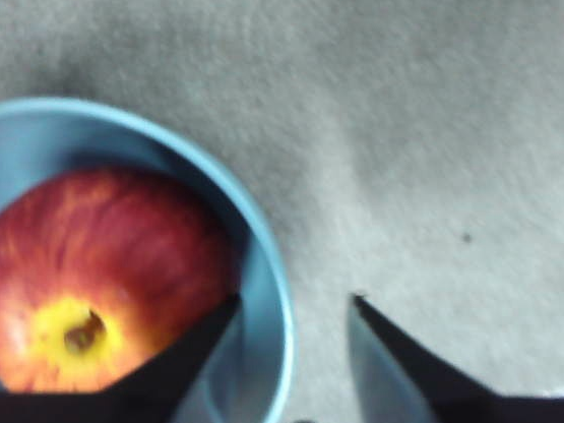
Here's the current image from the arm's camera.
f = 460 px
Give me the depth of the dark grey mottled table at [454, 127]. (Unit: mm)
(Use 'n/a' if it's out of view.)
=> Looks like 160 mm.
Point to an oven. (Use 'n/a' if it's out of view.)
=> n/a
